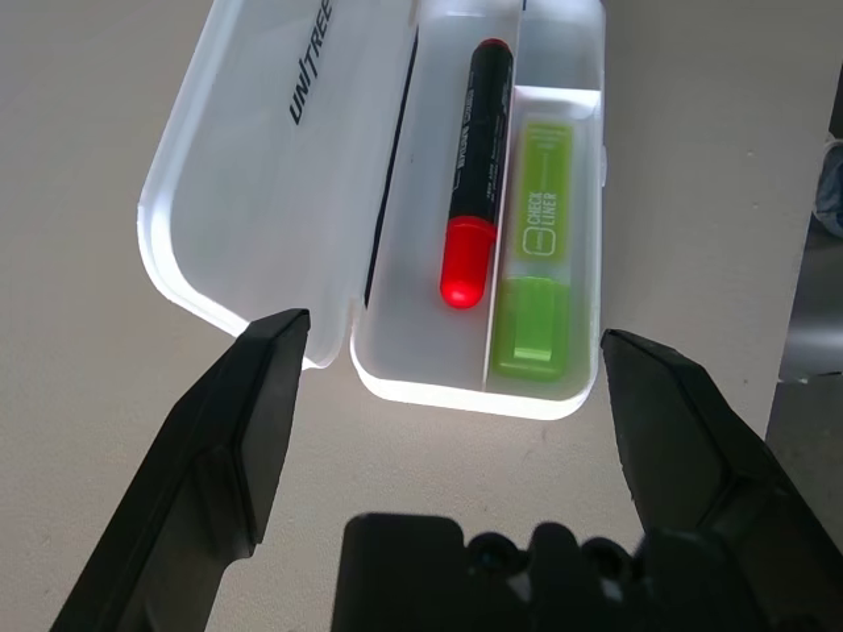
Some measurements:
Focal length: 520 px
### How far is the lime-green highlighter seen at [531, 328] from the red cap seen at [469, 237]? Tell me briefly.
approx 4 cm

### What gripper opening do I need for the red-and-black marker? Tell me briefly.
I'd say 2 cm.

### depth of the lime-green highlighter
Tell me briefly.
About 18 cm from the camera.

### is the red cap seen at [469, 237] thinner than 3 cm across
Yes.

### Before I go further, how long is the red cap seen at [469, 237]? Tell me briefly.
My estimate is 3 cm.

